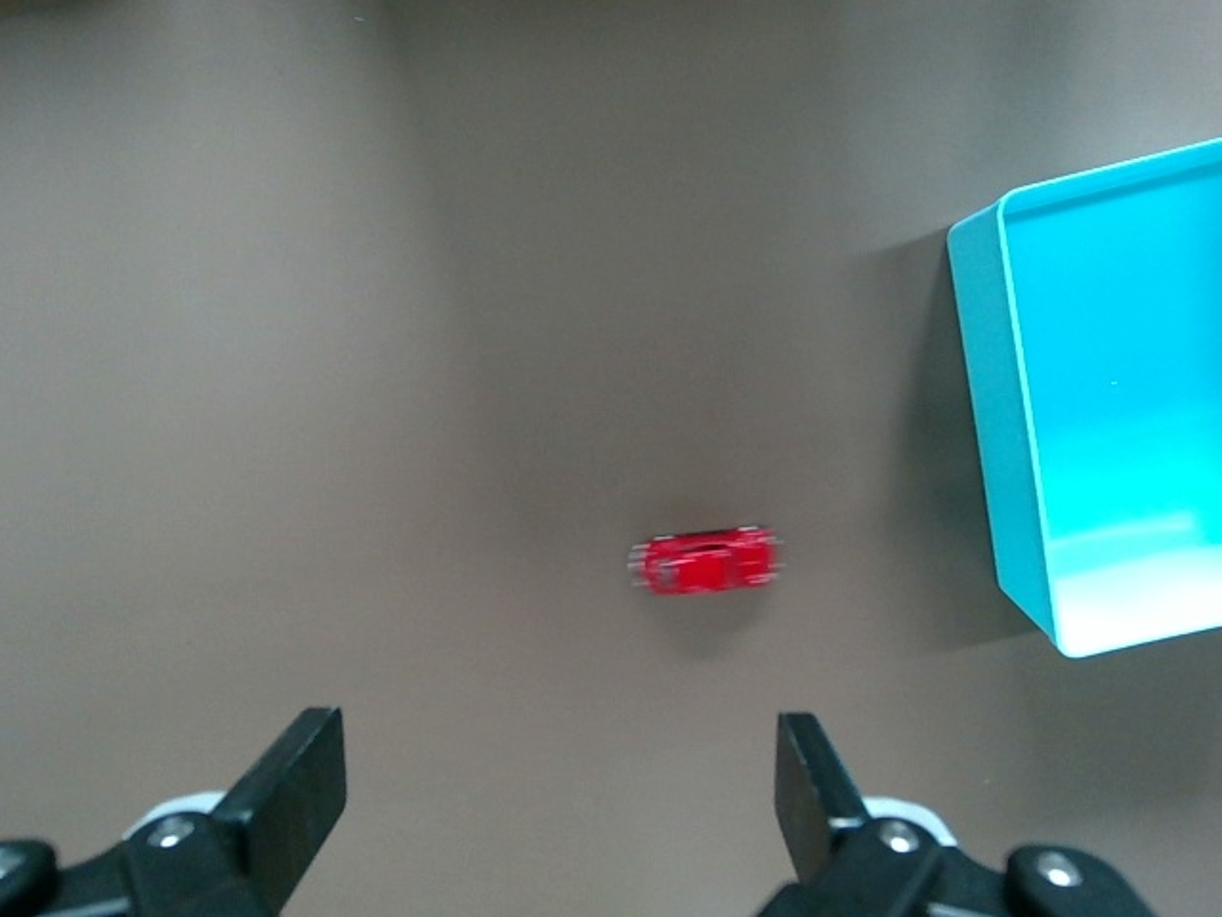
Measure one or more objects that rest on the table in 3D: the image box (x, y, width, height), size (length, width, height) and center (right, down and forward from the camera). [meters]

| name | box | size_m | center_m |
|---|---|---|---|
| red toy car | [628, 525, 151, 69] | [0.111, 0.042, 0.044] | [0.071, 0.076, 0.575] |

